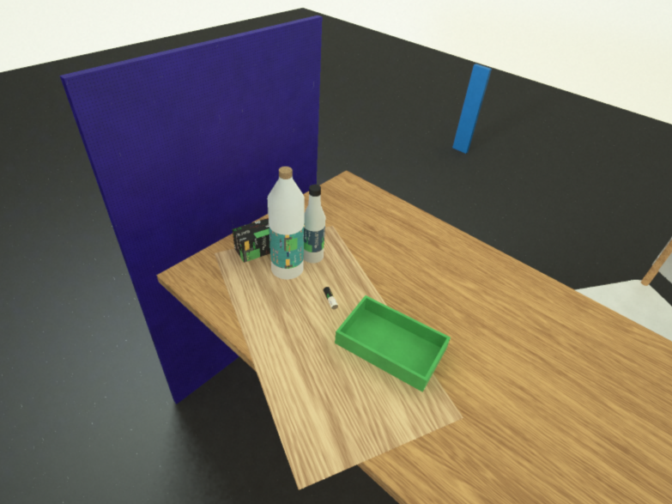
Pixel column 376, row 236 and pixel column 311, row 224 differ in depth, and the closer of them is pixel column 311, row 224.
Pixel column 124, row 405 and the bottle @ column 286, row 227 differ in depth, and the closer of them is the bottle @ column 286, row 227.
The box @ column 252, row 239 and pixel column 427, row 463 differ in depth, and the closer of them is pixel column 427, row 463.
